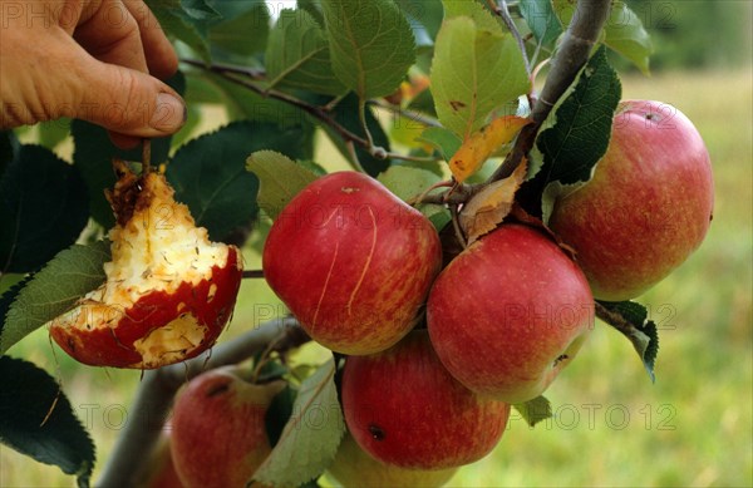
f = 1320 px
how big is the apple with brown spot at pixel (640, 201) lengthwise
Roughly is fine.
7 cm
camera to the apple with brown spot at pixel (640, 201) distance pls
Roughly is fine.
48 cm
